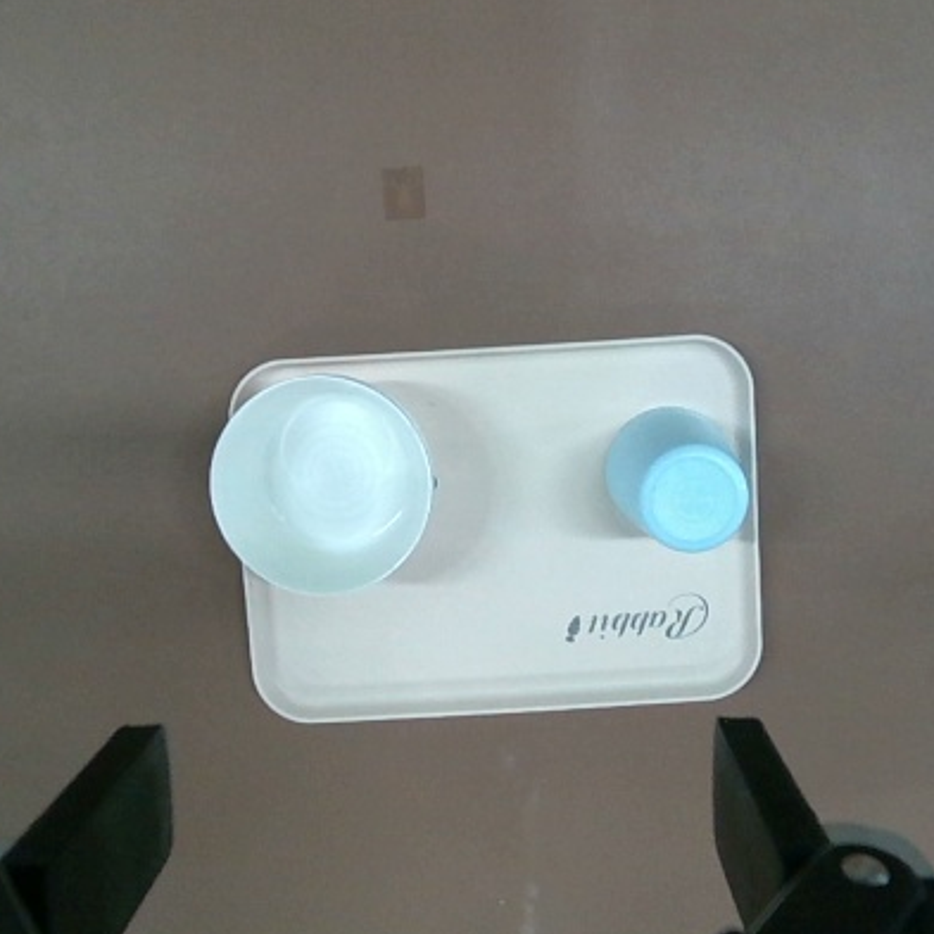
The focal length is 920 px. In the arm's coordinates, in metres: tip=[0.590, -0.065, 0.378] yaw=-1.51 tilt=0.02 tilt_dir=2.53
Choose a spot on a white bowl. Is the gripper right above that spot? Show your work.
White bowl: at (319, 483)
Spot straight below the gripper: (496, 427)
Error right in the image ≈ -0.102 m
Error up in the image ≈ -0.029 m
Image right, in the arm's axes = (cos(yaw), sin(yaw)) = (cos(-1.51), sin(-1.51)) = (0.061, -0.998)
Image up, in the arm's axes = (-sin(yaw), cos(yaw)) = (0.998, 0.061)
Move = error right × image right + error up × image up = -0.102 × (0.061, -0.998) + (-0.029) × (0.998, 0.061) = (-0.035, 0.100) m
Goal = tip + move = (0.590, -0.065) + (-0.035, 0.100) = (0.555, 0.035) m
Length of the move = √((-0.035)² + 0.100²) = 0.106 m
Lined up (within 0.02 m)? 0.106 ≥ 0.02, so no
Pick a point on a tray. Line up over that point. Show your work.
Tray: at (450, 666)
Spot straight below the gripper: (496, 427)
Error right in the image ≈ -0.031 m
Error up in the image ≈ -0.146 m
Image right, in the arm's axes = (cos(yaw), sin(yaw)) = (cos(-1.51), sin(-1.51)) = (0.061, -0.998)
Image up, in the arm's axes = (-sin(yaw), cos(yaw)) = (0.998, 0.061)
Move = error right × image right + error up × image up = -0.031 × (0.061, -0.998) + (-0.146) × (0.998, 0.061) = (-0.148, 0.022) m
Goal = tip + move = (0.590, -0.065) + (-0.148, 0.022) = (0.442, -0.043) m
Length of the move = √((-0.148)² + 0.022²) = 0.150 m
Lined up before the move (within 0.02 m)? 0.150 ≥ 0.02, so no
